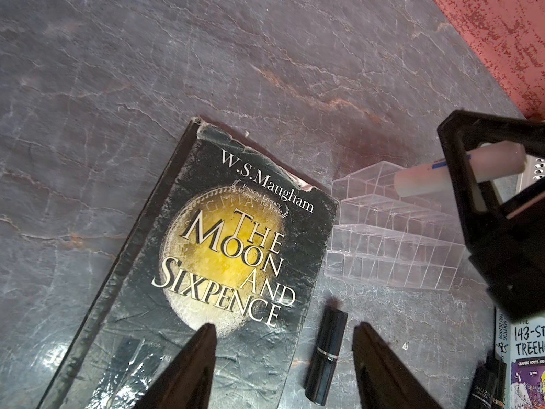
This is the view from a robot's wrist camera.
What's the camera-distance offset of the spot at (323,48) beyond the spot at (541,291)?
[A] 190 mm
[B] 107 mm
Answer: A
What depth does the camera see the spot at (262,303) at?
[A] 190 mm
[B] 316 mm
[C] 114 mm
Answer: A
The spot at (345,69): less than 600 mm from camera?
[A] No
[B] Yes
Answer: B
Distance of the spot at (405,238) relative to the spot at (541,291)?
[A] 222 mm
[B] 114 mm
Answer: A
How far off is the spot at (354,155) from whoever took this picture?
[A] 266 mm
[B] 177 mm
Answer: A
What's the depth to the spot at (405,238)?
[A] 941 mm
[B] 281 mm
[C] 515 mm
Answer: B
